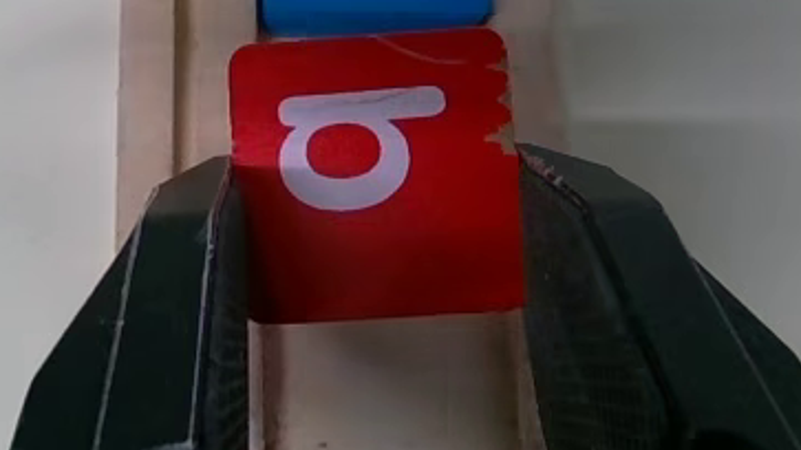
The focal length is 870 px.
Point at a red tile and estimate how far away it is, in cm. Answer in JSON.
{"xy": [374, 142], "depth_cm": 9.9}
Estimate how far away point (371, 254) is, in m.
0.10
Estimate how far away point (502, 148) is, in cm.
9.8
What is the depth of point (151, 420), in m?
0.06
